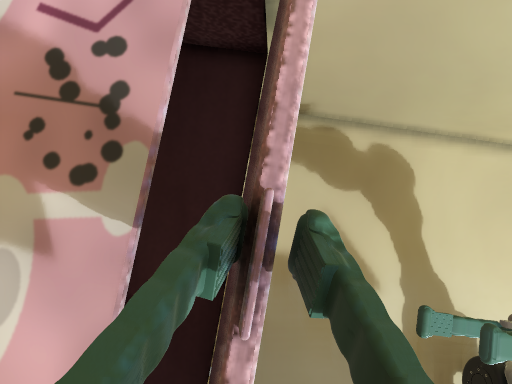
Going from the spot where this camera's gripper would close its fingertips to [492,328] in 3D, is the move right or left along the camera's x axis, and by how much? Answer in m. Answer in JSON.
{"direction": "right", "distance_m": 0.208}

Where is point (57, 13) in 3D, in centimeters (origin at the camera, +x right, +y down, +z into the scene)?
(-10.0, -9.0, 18.8)

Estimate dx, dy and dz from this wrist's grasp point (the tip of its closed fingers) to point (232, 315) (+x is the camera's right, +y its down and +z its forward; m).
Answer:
(-0.016, 0.033, -0.015)

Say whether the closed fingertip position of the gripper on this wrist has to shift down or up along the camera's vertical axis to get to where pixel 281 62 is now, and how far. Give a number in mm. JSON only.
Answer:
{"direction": "up", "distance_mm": 81}

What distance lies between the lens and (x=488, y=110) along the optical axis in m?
0.71

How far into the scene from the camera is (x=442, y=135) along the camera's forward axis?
0.87 metres

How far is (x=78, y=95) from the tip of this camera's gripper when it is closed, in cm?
11.3

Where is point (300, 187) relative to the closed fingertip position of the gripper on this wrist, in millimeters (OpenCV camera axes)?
(98, -30, 696)

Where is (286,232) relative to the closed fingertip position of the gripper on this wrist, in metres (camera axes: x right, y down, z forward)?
(0.064, 0.073, 0.682)

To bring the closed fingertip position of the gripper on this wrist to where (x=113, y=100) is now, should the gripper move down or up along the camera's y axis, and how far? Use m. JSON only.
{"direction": "up", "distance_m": 0.064}

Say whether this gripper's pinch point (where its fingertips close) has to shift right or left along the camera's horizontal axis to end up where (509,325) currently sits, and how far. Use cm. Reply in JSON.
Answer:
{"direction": "right", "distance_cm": 29.4}

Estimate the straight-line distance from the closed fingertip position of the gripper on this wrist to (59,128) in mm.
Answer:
111

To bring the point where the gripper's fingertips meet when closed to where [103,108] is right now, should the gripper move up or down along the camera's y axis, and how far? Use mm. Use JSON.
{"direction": "up", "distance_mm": 60}

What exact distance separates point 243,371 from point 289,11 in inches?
6.50

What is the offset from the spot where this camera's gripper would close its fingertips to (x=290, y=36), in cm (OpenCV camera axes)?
(1.0, -9.4, 0.2)

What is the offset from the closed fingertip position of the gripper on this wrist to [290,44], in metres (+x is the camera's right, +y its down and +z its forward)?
(0.010, -0.090, 0.001)

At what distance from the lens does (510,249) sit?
823 mm

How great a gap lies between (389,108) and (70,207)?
732 mm

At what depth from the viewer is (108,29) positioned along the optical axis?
7.27 inches
